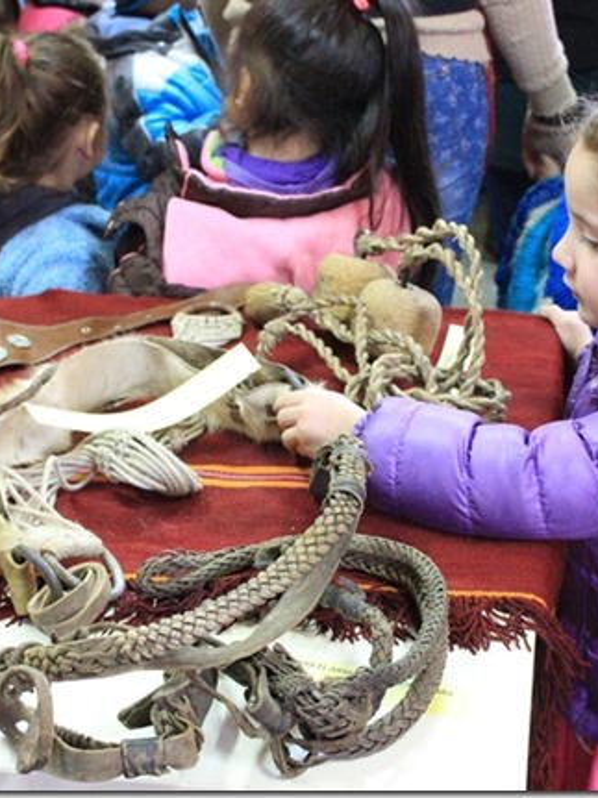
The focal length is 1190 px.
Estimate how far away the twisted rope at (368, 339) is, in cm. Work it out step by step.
Endpoints: (256, 336), (486, 336)
Actual size ≈ 23.2 cm
Size in the image = 486 - 256 = 230 px
Depth = focal length · actual size / size in the image = 1190 · 23.2 / 230 = 120.0 cm
